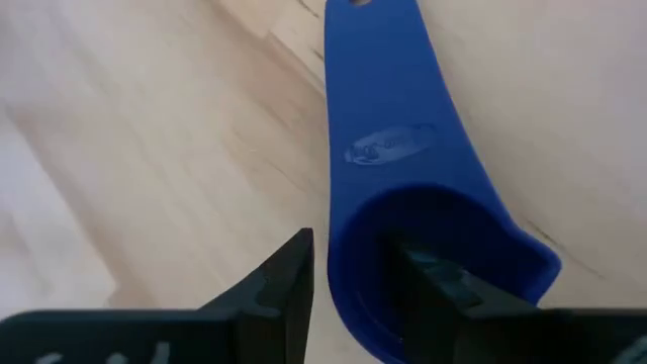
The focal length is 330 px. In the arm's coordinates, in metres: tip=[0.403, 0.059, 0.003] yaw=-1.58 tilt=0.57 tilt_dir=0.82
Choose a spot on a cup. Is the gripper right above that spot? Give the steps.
Cup: pixel (414, 192)
Where the gripper would land: (353, 239)
Offset right in the picture ≈ 0.021 m
Offset up in the picture ≈ 0.016 m
Picture right, in the arm's axes = (cos(yaw), sin(yaw)) = (cos(-1.58), sin(-1.58)) = (-0.009, -1.000)
Picture up, in the arm's axes = (-sin(yaw), cos(yaw)) = (1.000, -0.009)
Move = offset right × picture right + offset up × picture up = 0.021 × (-0.009, -1.000) + 0.016 × (1.000, -0.009) = (0.016, -0.021) m
Target = tip + move = (0.403, 0.059) + (0.016, -0.021) = (0.419, 0.038) m
Length of the move = √(0.016² + (-0.021)²) = 0.026 m
Lined up (within 0.02 m)? 0.026 ≥ 0.02, so no
